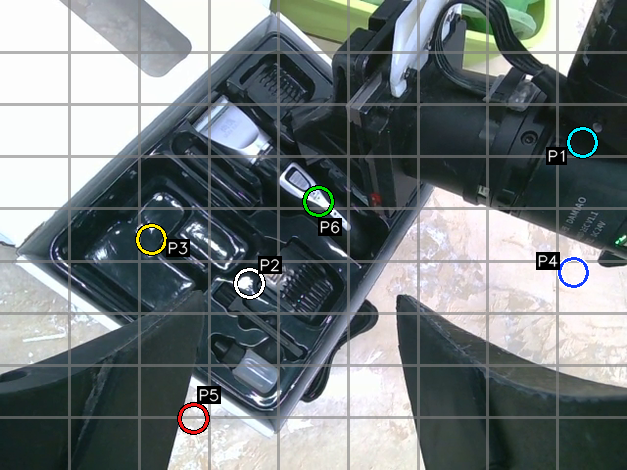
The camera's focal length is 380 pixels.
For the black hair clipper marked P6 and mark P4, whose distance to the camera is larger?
Mark P4.
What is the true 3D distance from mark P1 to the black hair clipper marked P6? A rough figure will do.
About 21 cm.
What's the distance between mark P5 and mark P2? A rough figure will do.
About 12 cm.
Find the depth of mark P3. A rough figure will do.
About 30 cm.
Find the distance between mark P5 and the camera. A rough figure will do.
About 31 cm.
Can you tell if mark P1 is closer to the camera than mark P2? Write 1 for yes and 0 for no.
1
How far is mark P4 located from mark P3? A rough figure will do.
About 50 cm.
